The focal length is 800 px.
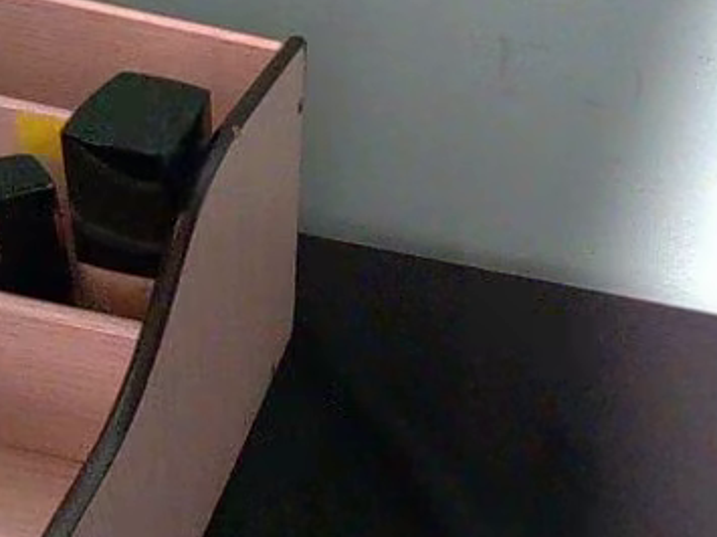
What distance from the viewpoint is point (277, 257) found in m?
0.304

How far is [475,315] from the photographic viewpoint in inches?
14.98

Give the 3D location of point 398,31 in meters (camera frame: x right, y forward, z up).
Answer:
(0.019, 0.362, 0.106)

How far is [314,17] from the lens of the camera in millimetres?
366

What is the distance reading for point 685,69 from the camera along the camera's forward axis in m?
0.344

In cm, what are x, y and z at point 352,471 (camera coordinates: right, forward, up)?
(-0.2, 30.5, -7.8)

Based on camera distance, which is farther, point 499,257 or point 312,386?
point 499,257

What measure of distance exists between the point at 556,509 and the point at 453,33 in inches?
8.27

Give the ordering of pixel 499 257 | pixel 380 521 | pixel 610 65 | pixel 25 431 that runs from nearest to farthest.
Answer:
pixel 25 431 < pixel 380 521 < pixel 610 65 < pixel 499 257

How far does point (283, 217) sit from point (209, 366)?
74mm

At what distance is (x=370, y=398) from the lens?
334mm

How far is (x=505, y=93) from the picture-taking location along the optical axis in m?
0.370

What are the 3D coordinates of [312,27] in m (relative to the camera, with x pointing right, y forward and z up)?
(-0.020, 0.370, 0.108)

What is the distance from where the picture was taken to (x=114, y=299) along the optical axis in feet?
0.765

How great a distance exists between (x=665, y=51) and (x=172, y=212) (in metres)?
0.236

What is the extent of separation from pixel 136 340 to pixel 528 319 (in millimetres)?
223

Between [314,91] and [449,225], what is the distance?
97 millimetres

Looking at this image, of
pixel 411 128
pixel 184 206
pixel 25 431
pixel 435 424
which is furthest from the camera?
pixel 411 128

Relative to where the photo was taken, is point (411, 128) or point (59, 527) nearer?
point (59, 527)

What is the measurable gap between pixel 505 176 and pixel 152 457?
0.243 m

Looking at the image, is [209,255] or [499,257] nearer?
[209,255]

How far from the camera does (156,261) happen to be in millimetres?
222

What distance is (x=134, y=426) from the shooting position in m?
0.195
